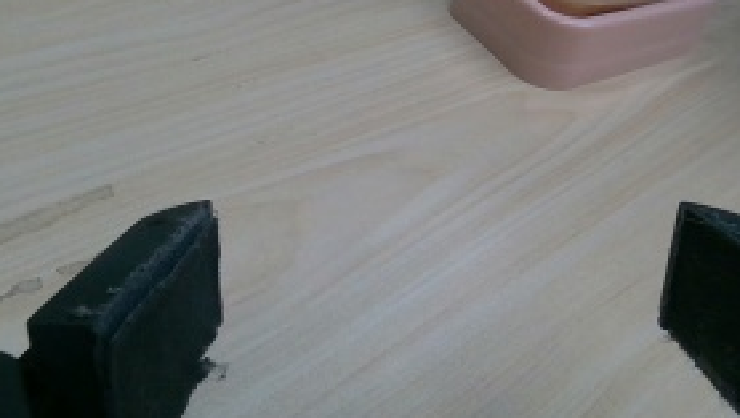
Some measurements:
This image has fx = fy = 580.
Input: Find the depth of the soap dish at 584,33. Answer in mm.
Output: It's roughly 253 mm from the lens.
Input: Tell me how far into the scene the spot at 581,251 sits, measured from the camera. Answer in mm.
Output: I'd estimate 207 mm.
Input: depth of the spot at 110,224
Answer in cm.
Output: Close to 19 cm.
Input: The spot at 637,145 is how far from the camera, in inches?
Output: 10 in from the camera.
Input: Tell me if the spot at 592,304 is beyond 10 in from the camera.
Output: nope
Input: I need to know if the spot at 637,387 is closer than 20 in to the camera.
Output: yep
